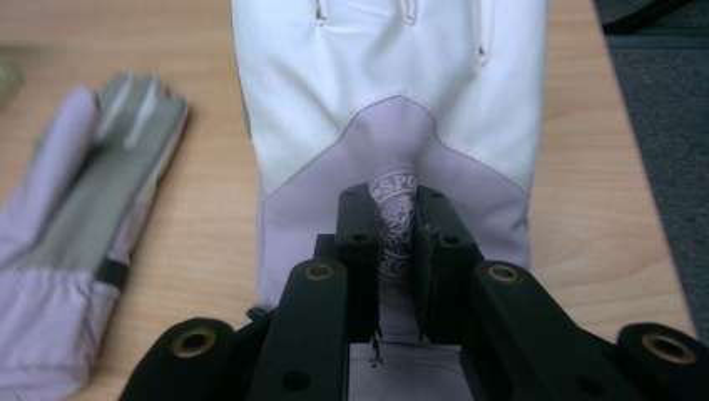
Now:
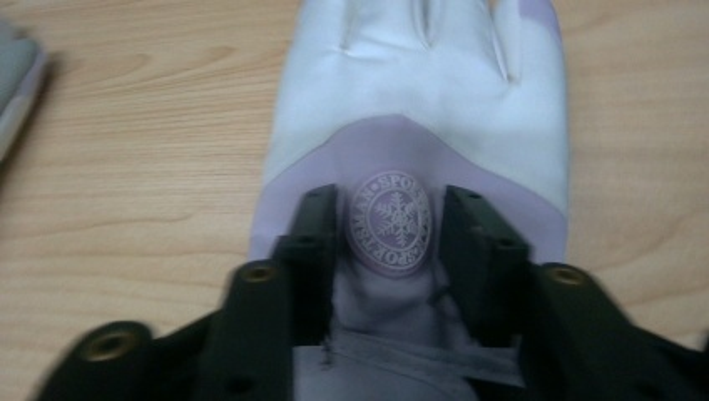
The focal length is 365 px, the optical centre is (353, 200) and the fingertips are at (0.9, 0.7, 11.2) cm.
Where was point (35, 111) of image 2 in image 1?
[179, 144]
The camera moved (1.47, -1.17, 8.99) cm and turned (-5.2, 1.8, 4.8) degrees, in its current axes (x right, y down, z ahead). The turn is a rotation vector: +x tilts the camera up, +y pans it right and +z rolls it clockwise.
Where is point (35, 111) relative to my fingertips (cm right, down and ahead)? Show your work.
Same point in image 1: (179, 144)
Lens distortion: small
Without the rotation = (179, 144) rotated by (5.2, -1.8, -4.8) degrees = (156, 124)
Disparity in x = 156 − 35 = 121 px
Pixels from centre = 156 − 353 = -197 px
Depth = (focal length × move right − pixels from centre × move ahead) ÷ disparity = (365 × 1.47 − (-197) × 8.99) ÷ 121 = (536.55 − (-1771.03)) ÷ 121 = 2307.58 ÷ 121 = 19.1 cm
Right of the camera ≈ -16.8 cm
Down from the camera ≈ -4.7 cm
Offset = (right, down, depth) − fingertips = (-16.8, -4.7, 19.1) − (0.9, 0.7, 11.2) = (-17.7, -5.4, 7.9) cm
Between the fingers? no
